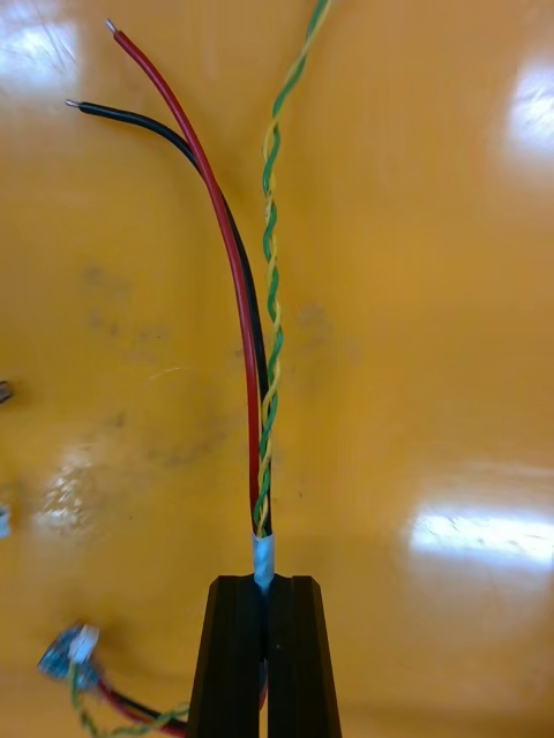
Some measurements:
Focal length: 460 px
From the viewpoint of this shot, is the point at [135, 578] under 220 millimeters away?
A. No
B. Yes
B
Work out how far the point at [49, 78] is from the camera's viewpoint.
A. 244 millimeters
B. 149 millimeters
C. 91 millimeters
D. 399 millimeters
C
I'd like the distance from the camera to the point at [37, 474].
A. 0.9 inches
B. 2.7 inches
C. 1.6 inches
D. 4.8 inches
D
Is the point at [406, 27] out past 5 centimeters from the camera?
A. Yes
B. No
A
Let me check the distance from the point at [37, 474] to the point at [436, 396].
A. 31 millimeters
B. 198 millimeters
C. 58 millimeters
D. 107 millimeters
D
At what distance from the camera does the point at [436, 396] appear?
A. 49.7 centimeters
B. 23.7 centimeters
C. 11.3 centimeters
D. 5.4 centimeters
C
